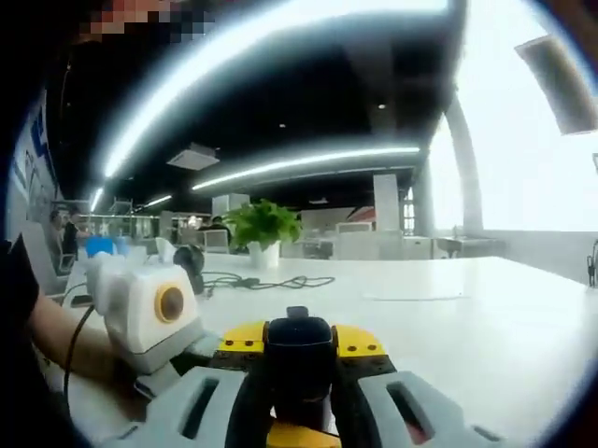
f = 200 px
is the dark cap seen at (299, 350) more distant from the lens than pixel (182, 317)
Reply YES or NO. NO
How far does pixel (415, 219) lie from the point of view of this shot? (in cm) About 445.9 cm
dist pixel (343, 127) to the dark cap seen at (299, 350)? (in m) About 3.438 m
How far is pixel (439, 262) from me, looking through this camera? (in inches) About 29.1 in
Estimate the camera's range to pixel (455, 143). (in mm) About 2002 mm
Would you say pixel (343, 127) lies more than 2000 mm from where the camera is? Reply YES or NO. YES
